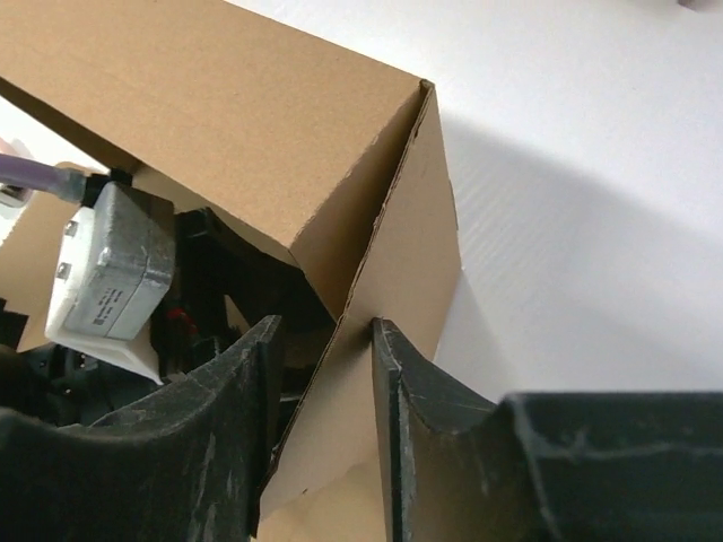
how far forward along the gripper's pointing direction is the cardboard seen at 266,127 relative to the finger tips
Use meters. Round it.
0.03 m more.
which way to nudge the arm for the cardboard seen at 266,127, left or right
Confirmed: left.
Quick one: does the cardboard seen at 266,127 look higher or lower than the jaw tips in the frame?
The cardboard seen at 266,127 is higher in the frame.
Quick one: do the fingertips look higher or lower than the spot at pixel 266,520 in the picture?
The fingertips are higher in the picture.
